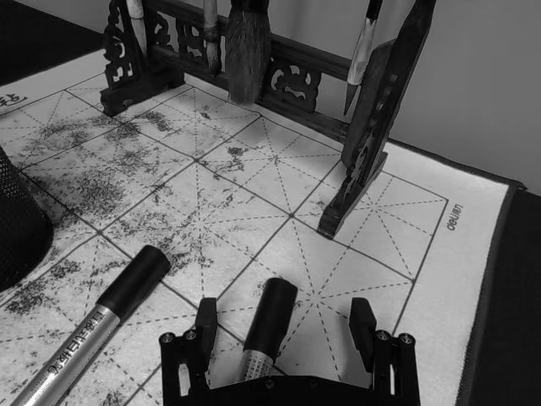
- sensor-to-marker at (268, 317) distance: 18.3 cm.
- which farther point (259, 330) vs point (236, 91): Point (236, 91).
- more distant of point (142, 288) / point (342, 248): Point (342, 248).
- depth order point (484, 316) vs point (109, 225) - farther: Point (109, 225).
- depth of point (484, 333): 19.9 cm.
